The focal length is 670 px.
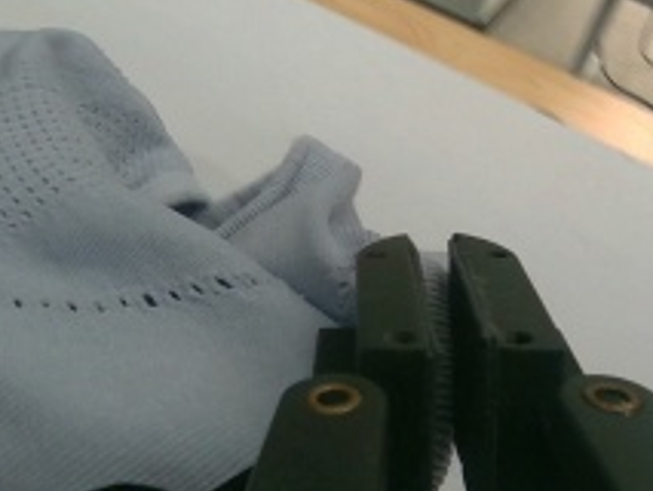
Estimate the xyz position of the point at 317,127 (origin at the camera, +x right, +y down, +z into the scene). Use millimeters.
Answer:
(-4, -58, 330)

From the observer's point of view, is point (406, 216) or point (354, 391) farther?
point (406, 216)

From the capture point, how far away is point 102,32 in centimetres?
35.8

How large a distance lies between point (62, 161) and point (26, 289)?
0.040m

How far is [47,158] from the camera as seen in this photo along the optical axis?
0.615 ft

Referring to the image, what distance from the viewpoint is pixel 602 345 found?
261mm

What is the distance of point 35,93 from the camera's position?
20.5 centimetres

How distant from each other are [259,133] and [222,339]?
0.575 ft

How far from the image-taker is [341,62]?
37.6cm

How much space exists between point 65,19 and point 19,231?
227 millimetres

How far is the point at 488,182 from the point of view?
0.322 m

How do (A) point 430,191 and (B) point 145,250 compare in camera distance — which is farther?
(A) point 430,191

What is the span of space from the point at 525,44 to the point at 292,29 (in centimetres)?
157.7

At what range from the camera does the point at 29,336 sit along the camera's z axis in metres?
0.157

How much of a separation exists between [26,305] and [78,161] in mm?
45

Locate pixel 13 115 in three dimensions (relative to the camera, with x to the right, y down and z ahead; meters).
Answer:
(-0.090, -0.038, 0.198)

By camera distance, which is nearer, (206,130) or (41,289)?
(41,289)

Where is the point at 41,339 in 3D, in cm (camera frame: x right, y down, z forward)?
(-6.5, 2.2, 15.7)

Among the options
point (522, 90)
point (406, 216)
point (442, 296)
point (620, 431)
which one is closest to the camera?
point (620, 431)

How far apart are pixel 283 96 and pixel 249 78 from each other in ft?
0.072

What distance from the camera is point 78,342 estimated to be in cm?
15.8

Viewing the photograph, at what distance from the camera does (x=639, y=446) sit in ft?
0.197

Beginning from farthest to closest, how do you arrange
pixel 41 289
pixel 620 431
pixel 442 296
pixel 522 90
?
pixel 522 90
pixel 41 289
pixel 442 296
pixel 620 431
